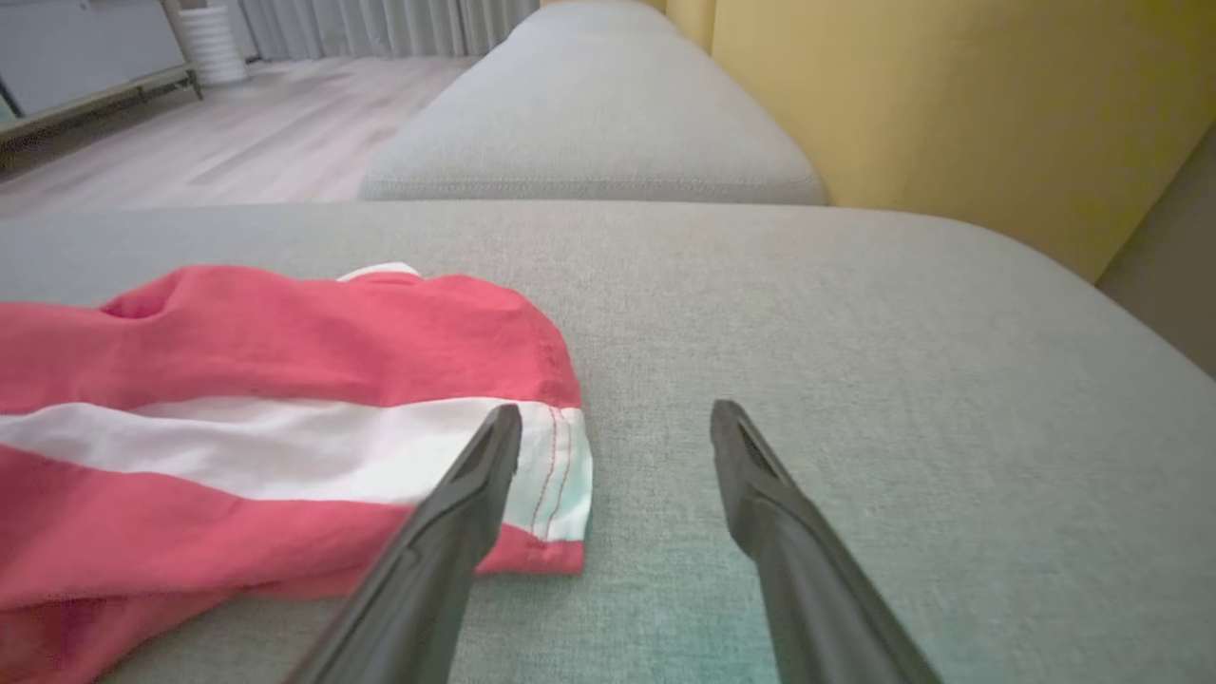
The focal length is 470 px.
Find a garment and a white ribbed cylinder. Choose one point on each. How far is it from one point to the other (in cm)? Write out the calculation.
Garment: at (242, 409), depth ~ 13.5 cm
White ribbed cylinder: at (213, 50), depth ~ 242.4 cm
Difference across the image ~ 273.2 cm
Depth difference = 242.4 - 13.5 = 228.9 cm
Straight-line distance = sqrt(difference across the image**2 + depth difference**2) = sqrt(273.2**2 + 228.9**2) = 356.4 cm
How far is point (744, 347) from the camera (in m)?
0.22
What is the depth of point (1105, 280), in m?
0.52
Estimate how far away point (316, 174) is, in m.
1.45
